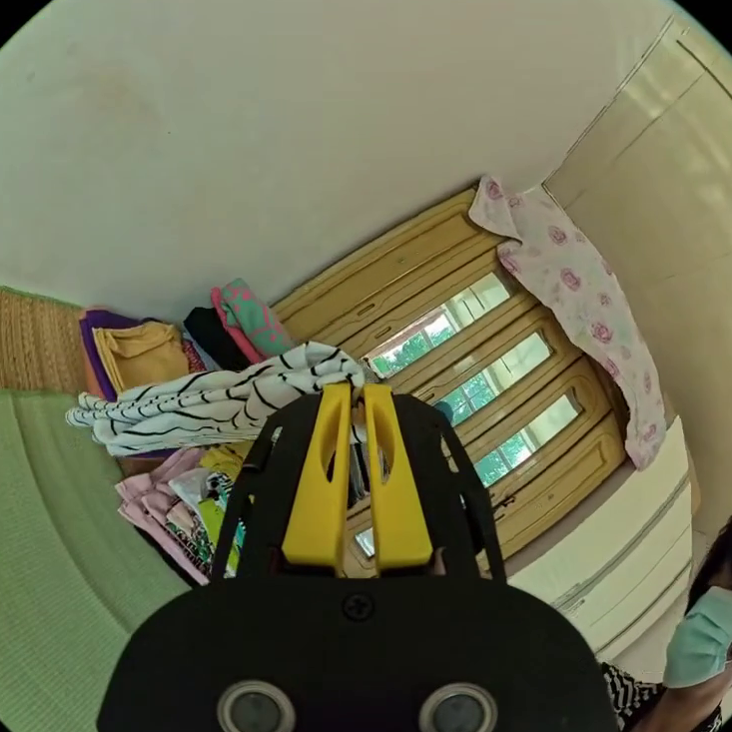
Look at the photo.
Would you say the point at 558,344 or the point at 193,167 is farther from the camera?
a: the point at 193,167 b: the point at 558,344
b
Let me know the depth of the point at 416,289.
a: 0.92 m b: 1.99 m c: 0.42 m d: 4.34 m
b
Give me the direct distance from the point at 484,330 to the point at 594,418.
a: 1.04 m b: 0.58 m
a
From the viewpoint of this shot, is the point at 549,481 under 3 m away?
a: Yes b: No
a
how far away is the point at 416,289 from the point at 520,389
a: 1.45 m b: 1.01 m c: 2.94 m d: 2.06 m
b
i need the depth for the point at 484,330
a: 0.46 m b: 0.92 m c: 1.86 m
c
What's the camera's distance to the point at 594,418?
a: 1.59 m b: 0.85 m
a
